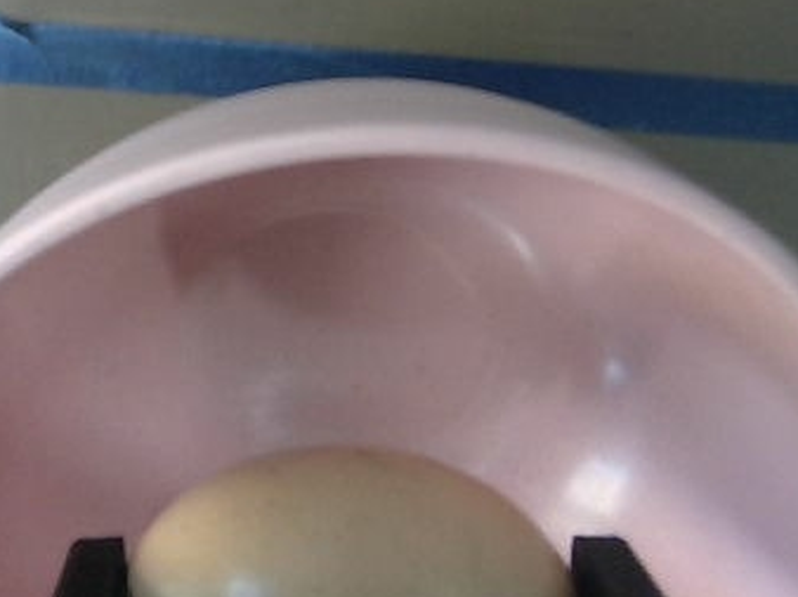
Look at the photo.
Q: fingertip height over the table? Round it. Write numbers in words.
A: four centimetres
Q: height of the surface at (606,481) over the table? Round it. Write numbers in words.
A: two centimetres
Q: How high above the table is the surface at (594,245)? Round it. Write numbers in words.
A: two centimetres
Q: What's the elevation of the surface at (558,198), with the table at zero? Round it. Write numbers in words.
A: two centimetres
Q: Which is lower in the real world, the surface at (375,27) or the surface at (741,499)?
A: the surface at (375,27)
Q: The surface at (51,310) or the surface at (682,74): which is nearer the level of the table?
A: the surface at (682,74)
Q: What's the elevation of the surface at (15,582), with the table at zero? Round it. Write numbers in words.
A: four centimetres
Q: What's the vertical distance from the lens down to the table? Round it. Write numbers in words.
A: fifteen centimetres
